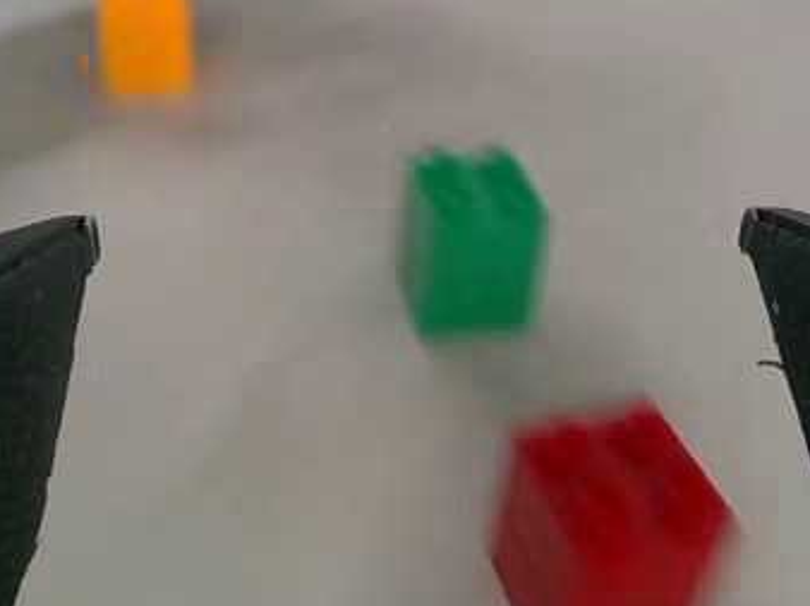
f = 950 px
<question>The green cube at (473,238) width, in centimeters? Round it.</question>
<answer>4 centimetres</answer>
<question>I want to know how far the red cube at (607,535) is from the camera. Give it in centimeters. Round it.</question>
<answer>16 centimetres</answer>
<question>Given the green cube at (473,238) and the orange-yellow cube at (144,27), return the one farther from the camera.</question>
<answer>the orange-yellow cube</answer>
